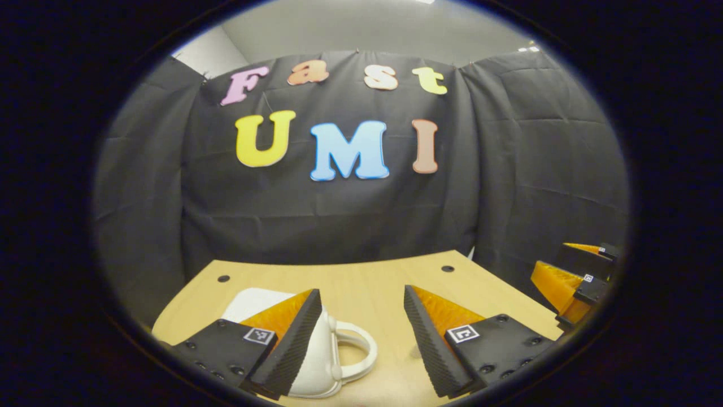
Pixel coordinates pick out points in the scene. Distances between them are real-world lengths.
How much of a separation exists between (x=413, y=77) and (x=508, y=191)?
94.8cm

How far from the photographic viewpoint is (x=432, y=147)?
0.895m

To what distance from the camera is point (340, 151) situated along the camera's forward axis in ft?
2.854

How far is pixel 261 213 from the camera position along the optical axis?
0.872 m

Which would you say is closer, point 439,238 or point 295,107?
point 295,107

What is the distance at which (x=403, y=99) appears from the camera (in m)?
0.846

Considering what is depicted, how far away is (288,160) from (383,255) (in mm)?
795

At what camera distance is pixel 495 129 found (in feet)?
2.181

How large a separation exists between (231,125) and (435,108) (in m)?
1.235

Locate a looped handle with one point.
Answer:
[359,353]

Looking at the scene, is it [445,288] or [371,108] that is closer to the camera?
[445,288]

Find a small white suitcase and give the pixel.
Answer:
[317,362]

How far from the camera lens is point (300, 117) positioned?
814mm

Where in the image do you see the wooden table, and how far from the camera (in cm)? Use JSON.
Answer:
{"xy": [367, 283], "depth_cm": 59.0}

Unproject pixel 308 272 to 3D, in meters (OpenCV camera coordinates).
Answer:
(-0.213, 0.301, 0.646)

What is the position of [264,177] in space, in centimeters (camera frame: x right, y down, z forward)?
(-51.7, -16.8, 84.6)

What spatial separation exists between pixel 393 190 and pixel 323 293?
26.19 inches

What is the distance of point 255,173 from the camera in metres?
0.834

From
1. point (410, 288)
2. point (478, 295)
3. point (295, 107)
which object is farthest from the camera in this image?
point (295, 107)

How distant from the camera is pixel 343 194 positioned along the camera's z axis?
0.911 meters
